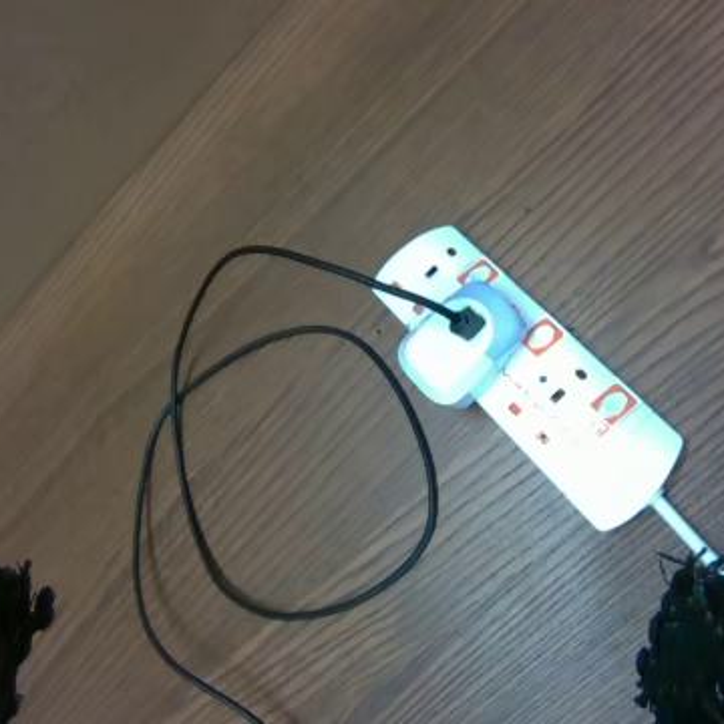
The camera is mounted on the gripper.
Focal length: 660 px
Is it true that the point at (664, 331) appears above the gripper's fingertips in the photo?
Yes
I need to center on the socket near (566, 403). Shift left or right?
Right
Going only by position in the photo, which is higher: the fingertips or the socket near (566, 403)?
The socket near (566, 403)
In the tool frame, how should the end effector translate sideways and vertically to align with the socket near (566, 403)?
Right by 118 millimetres, down by 99 millimetres
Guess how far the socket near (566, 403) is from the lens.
358 millimetres
